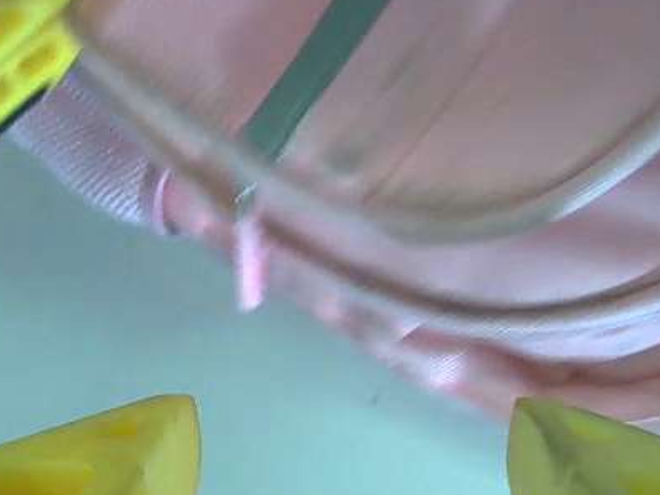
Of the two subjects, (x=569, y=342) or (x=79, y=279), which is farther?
(x=79, y=279)

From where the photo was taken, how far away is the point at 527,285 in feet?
0.445

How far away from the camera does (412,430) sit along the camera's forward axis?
9.31 inches

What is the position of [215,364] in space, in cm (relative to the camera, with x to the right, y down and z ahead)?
(-4.7, 4.8, 27.6)

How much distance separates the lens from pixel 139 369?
29.6 centimetres

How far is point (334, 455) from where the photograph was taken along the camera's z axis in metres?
0.251

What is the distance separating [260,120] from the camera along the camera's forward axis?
0.132m

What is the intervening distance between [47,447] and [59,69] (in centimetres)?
11.0

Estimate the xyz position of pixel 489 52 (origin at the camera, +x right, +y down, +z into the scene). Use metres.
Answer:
(0.029, -0.035, 0.116)

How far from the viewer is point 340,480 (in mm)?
250

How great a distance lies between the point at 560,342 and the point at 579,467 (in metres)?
0.078

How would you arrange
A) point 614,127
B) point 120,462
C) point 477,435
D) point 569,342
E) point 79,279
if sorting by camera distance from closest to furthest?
point 120,462
point 614,127
point 569,342
point 477,435
point 79,279

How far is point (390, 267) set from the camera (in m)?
0.149

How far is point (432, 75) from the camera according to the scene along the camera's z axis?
4.70 inches

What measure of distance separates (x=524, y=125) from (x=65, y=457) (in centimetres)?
8.9

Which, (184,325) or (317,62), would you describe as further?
(184,325)

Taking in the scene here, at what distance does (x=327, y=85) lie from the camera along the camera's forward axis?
12.6 cm

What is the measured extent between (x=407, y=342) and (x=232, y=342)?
117mm

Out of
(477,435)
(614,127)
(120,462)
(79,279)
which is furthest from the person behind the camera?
(79,279)

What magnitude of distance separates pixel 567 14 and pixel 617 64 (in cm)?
1.2

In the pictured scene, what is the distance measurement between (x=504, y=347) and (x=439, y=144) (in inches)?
2.54

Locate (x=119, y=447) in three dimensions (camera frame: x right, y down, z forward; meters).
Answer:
(-0.024, 0.023, 0.077)

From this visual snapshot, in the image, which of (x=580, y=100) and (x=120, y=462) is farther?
(x=580, y=100)
